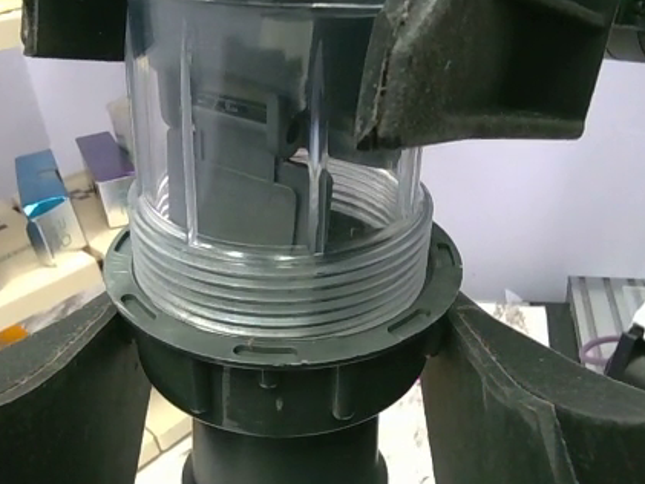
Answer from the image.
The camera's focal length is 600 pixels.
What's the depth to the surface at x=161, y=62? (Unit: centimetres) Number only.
8.9
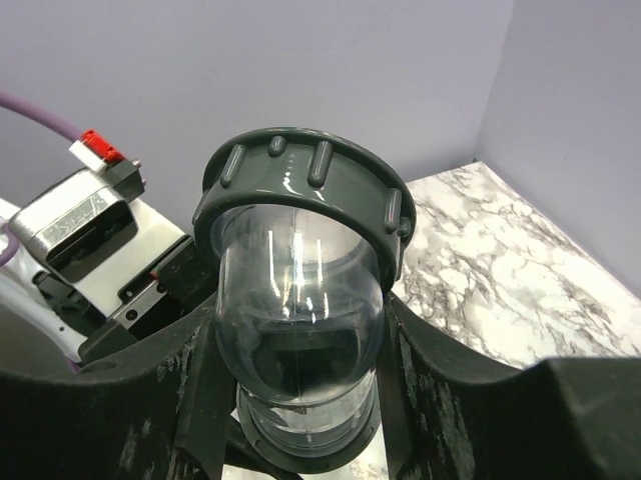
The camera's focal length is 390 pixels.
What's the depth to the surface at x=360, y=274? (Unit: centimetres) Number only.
9.8
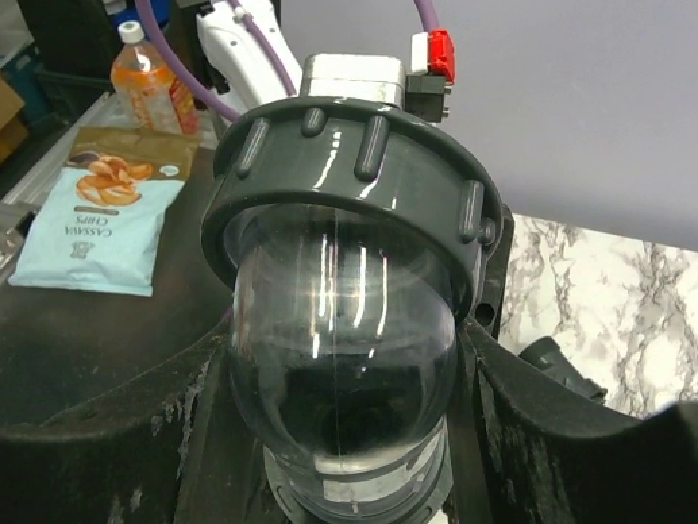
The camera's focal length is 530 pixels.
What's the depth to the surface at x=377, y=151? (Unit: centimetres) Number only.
9.1
